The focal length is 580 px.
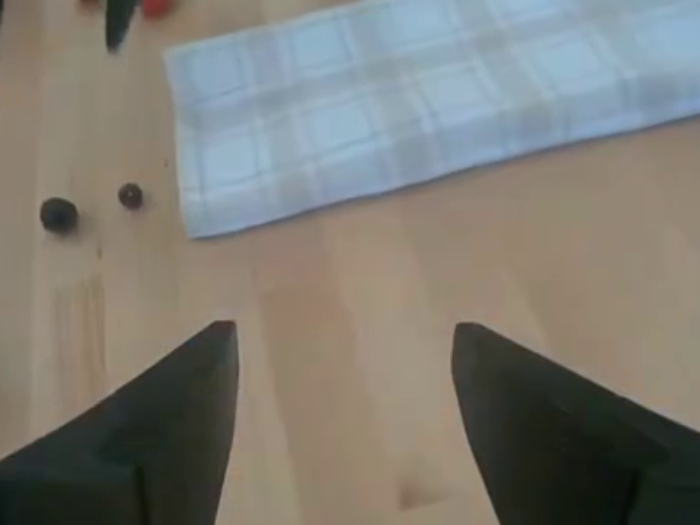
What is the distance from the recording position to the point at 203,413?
0.075m

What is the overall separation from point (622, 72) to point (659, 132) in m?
0.043

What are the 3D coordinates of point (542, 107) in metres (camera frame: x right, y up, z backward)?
(0.114, 0.092, -0.351)

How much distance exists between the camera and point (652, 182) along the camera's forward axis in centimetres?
34.5

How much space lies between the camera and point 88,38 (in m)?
0.468

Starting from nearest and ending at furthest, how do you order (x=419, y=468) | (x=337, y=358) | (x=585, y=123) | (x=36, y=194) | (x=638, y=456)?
(x=638, y=456) < (x=419, y=468) < (x=337, y=358) < (x=585, y=123) < (x=36, y=194)

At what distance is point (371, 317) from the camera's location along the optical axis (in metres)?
0.321

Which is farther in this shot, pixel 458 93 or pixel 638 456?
pixel 458 93

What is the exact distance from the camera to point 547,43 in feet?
1.242

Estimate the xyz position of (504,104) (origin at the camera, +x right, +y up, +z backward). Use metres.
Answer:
(0.093, 0.096, -0.354)

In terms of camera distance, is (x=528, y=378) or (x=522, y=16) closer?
(x=528, y=378)

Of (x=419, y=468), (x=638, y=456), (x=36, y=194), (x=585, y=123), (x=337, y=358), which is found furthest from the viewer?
(x=36, y=194)

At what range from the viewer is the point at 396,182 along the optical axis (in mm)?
354

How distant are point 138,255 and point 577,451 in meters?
0.330

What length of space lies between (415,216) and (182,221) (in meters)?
0.149

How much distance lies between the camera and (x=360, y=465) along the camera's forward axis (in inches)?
11.18

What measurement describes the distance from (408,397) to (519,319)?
0.073 m

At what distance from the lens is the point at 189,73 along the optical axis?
0.397 metres

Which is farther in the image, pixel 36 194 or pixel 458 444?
pixel 36 194

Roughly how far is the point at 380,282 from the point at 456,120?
0.110 m

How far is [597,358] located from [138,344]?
24.9cm

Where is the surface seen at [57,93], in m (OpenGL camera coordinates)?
(-0.234, 0.136, -0.438)

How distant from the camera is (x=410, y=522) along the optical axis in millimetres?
269
